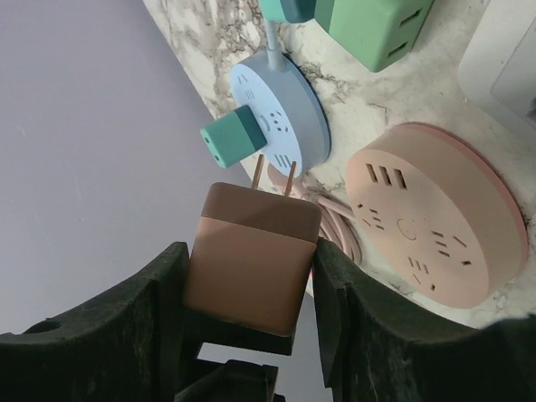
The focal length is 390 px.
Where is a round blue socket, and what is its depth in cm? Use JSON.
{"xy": [277, 93], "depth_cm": 28.3}
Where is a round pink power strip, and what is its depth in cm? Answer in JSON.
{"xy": [432, 200], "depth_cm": 19.1}
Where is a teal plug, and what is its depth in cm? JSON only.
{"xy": [234, 138], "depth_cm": 34.4}
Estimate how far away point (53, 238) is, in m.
0.587
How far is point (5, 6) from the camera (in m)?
0.588
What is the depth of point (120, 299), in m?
0.089
